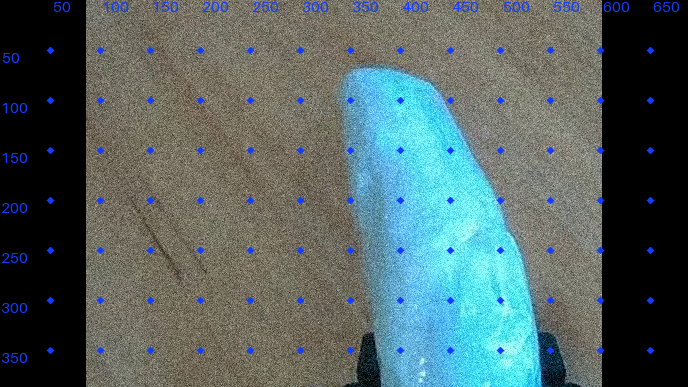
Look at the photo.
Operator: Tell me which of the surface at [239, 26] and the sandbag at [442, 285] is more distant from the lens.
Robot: the surface at [239, 26]
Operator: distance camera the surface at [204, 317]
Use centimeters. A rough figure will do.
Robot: ~20 cm
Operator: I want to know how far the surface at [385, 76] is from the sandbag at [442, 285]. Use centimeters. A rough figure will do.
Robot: ~8 cm
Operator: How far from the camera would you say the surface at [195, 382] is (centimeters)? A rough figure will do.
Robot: ~20 cm
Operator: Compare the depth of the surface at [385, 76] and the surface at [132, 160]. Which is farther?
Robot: the surface at [132, 160]
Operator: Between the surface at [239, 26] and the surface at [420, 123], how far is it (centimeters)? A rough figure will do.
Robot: ~11 cm
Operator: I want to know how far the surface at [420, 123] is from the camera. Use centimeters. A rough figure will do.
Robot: ~18 cm
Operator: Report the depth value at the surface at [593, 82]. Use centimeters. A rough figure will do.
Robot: ~21 cm
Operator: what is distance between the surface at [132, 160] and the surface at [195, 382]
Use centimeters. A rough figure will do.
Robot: ~9 cm
